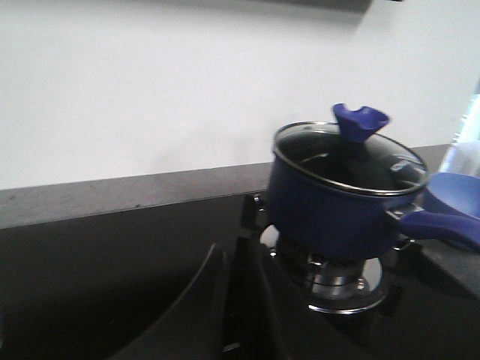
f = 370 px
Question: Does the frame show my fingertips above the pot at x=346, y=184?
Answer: no

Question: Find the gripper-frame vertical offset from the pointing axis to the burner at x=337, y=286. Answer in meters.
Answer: 0.192 down

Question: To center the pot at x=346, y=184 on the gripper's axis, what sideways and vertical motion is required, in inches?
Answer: 3.9 right / 2.5 down

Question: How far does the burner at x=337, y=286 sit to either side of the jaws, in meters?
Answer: 0.109 right

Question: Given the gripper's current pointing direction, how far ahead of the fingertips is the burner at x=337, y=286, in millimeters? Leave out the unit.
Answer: 232

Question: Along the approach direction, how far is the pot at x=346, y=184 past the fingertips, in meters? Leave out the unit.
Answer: 0.213

